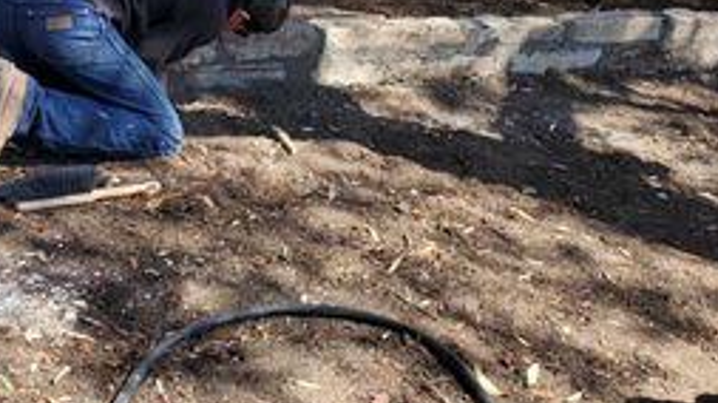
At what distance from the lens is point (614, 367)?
4.06 meters

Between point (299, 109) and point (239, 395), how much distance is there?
2416 millimetres

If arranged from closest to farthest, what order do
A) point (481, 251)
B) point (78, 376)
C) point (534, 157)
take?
point (78, 376) → point (481, 251) → point (534, 157)

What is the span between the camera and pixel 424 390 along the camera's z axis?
376 cm

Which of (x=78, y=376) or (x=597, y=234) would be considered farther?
(x=597, y=234)

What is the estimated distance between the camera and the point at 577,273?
4.64 meters

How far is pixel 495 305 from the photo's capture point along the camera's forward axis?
433 cm

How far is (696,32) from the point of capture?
23.5 feet

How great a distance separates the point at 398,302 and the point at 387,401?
1.95 feet

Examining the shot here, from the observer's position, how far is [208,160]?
5145 millimetres

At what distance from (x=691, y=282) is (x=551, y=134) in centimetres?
146

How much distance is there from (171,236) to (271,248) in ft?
1.04

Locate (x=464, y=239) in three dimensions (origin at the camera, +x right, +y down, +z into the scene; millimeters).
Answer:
(356, 129, 4784)

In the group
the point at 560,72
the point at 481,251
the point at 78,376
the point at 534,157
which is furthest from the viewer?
the point at 560,72

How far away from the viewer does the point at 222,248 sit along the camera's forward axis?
4.41 meters

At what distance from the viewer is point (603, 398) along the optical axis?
388 centimetres

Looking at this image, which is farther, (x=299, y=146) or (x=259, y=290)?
(x=299, y=146)

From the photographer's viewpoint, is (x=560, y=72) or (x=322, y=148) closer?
(x=322, y=148)

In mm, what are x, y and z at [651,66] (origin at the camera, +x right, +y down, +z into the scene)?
(1484, -684, 7091)

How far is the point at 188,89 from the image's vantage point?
5.83 meters

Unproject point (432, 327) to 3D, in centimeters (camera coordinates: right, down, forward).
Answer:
(21, 36, 410)

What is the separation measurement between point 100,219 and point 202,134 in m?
0.96

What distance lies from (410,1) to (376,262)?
338 centimetres
